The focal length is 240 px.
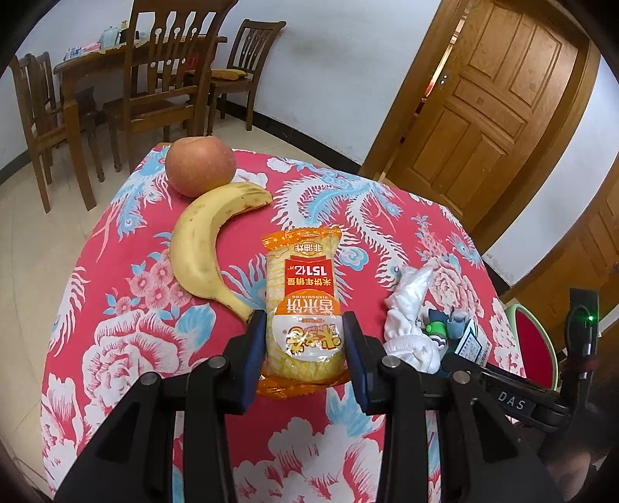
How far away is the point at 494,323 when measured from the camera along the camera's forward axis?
26.4 centimetres

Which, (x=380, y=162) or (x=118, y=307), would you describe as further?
(x=380, y=162)

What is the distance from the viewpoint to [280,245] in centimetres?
13.4

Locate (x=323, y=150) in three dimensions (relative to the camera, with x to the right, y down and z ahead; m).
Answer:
(0.105, -0.738, 1.534)

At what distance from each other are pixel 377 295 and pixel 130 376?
23.0cm

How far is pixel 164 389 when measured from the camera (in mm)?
62

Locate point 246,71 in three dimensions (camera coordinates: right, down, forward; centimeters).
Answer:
(-44.7, -134.8, 130.7)

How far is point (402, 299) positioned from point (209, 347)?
6.57 inches

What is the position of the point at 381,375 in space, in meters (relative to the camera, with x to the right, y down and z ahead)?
(0.025, 0.040, 0.071)

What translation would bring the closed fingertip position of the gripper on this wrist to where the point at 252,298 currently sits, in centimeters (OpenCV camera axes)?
(-4.5, -0.1, 5.9)

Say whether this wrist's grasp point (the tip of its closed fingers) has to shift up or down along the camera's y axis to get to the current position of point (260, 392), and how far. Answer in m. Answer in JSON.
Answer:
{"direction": "down", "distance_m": 0.030}

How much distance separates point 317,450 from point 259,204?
0.23m

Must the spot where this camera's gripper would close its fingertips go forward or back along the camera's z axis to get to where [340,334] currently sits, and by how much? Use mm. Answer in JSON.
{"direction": "back", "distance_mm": 23}

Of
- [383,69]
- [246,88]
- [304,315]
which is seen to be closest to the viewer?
[304,315]

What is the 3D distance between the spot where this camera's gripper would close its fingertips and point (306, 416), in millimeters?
78

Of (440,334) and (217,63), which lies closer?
(440,334)

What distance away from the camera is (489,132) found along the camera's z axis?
1030 mm

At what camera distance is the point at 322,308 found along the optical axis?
11.3 cm

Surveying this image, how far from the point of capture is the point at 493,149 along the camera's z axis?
3.488ft

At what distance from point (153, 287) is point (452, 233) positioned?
459mm

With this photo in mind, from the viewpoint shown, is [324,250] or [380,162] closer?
[324,250]

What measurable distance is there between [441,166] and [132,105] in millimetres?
1789

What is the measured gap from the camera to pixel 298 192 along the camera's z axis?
0.30m

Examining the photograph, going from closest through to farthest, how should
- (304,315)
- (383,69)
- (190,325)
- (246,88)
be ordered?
(304,315), (190,325), (383,69), (246,88)

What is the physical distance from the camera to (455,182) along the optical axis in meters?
1.36

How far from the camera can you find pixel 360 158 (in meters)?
1.43

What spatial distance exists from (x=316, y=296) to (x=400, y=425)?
0.250ft
